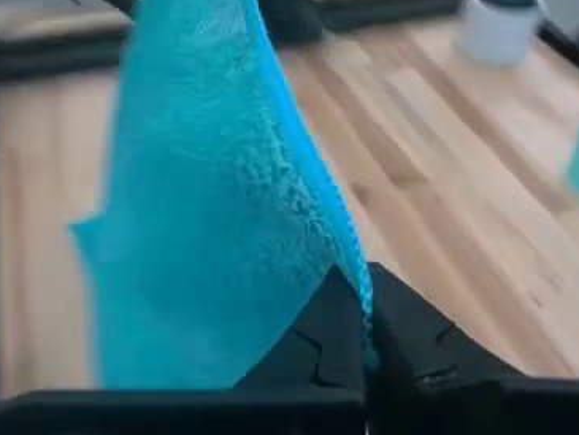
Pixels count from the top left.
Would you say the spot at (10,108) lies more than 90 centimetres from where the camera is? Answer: nope
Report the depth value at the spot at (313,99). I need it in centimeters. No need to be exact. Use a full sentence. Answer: The distance between the camera and the spot at (313,99) comes out to 61 centimetres.
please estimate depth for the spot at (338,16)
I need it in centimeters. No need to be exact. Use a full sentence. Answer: The distance from the camera to the spot at (338,16) is 71 centimetres.
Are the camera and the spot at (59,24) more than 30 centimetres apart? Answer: yep
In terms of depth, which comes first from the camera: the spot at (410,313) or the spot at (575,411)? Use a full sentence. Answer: Between the spot at (410,313) and the spot at (575,411), the lens is nearest to the spot at (575,411).
